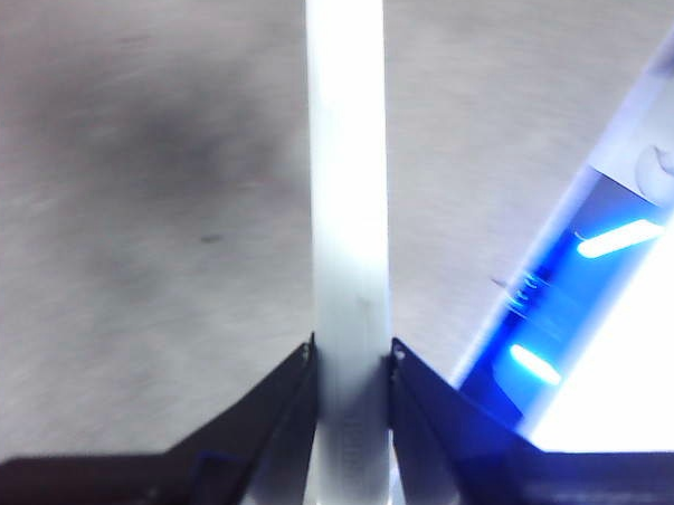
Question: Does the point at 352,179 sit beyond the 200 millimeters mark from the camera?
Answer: No.

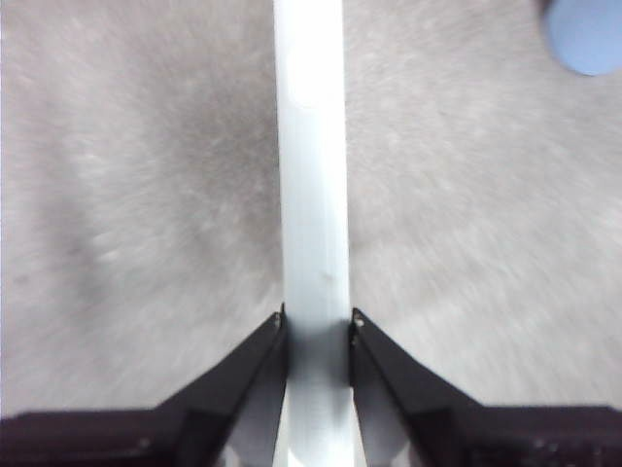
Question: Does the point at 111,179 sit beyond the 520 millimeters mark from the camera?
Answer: No.

